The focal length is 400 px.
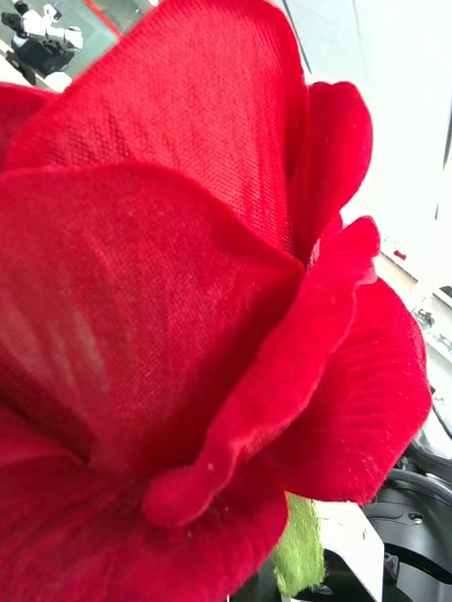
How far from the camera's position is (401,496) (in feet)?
0.678

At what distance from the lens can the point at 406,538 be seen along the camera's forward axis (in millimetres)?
180

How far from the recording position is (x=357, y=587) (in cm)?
13.7

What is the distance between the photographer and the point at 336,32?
3.569 m

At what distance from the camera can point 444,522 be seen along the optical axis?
18.7 cm

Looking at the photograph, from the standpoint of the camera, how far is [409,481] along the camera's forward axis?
0.212 metres

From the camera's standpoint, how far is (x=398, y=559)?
0.588 feet

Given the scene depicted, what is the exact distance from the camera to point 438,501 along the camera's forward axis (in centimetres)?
19.8

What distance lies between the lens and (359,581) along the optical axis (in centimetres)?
13.4
